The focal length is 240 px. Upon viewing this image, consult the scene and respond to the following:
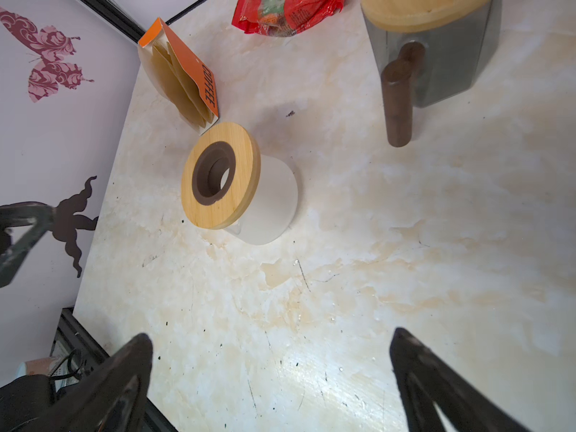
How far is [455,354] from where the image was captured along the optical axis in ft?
0.642

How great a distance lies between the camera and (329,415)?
0.232m

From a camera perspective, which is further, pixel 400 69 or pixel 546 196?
pixel 546 196

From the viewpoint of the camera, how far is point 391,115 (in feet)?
0.612

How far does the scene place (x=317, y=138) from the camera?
0.950ft

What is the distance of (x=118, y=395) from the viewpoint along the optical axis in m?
0.074

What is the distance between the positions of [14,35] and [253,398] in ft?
2.640

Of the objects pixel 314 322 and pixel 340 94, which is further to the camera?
pixel 340 94

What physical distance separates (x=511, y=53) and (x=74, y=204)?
32.87 inches

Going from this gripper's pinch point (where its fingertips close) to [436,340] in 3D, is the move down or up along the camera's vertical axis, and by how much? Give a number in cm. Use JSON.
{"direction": "down", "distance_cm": 4.4}

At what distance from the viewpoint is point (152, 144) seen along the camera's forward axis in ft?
1.639

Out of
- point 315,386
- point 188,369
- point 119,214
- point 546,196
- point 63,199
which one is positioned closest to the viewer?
point 546,196

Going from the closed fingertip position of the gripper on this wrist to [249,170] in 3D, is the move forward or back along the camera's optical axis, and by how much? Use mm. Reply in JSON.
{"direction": "forward", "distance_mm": 106}

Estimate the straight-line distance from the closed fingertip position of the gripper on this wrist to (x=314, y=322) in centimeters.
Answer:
17.0

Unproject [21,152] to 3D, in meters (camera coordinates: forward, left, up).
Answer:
(0.495, 0.603, 0.134)

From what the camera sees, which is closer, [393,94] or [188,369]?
[393,94]

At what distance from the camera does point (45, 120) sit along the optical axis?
519 millimetres

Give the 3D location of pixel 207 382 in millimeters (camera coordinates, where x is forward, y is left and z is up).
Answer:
(310, 104, -197)

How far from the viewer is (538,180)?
189mm

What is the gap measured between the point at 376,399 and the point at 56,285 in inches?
29.63

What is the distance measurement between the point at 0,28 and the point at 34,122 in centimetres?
17.8

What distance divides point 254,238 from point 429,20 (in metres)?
0.223

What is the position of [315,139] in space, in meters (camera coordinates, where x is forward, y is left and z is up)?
(0.291, -0.032, 0.087)

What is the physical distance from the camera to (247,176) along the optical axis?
0.202 metres

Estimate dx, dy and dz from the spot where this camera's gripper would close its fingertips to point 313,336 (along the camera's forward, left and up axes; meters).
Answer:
(0.155, -0.033, -0.066)

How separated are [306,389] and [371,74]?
0.314 meters

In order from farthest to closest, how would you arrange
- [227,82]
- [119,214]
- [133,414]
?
[119,214]
[227,82]
[133,414]
